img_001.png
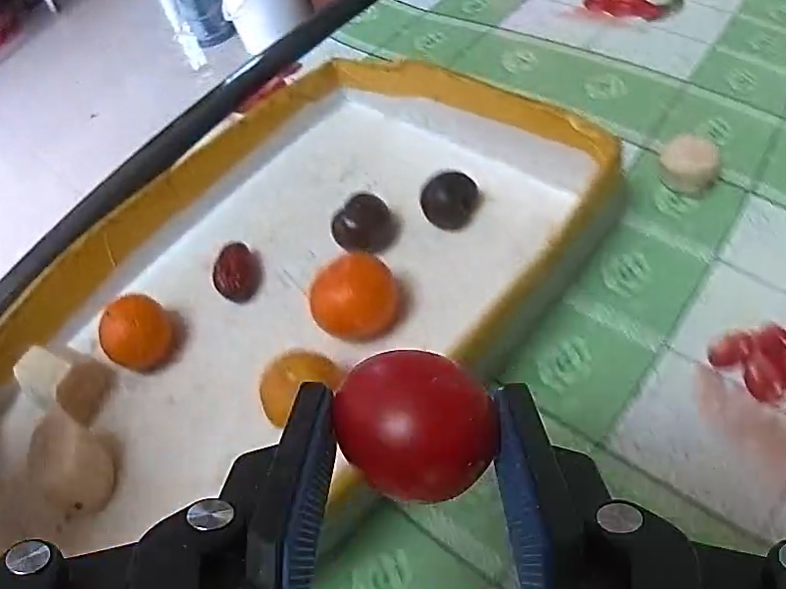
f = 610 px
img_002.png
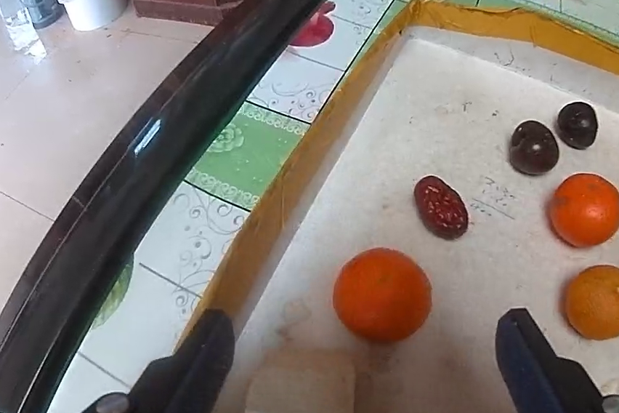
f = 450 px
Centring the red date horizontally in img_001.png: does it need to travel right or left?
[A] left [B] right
[B] right
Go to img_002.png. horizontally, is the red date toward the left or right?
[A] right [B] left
[A] right
